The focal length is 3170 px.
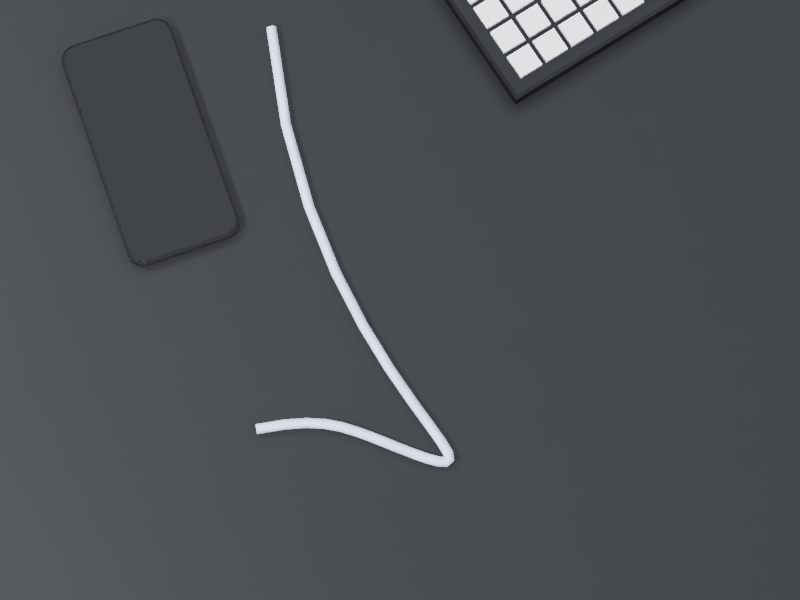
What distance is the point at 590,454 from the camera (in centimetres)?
192.1

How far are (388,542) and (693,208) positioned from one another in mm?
281

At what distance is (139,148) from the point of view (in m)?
1.956

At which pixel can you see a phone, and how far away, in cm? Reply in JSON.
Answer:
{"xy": [150, 142], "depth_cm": 195.7}

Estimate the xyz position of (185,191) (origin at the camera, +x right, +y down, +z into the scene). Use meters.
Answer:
(-0.132, -0.067, 1.950)

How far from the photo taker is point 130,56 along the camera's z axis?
1971mm

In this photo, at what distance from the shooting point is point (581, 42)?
1.969 metres

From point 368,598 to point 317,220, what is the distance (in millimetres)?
235

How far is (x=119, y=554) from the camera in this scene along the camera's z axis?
1903mm

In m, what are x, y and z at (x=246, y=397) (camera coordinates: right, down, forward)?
(-0.093, 0.059, 1.927)

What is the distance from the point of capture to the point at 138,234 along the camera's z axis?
76.49 inches

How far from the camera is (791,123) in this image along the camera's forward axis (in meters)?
1.973

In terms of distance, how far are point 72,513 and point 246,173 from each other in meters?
0.237

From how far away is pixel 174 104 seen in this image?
1.963m

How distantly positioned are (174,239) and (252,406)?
11.4 centimetres
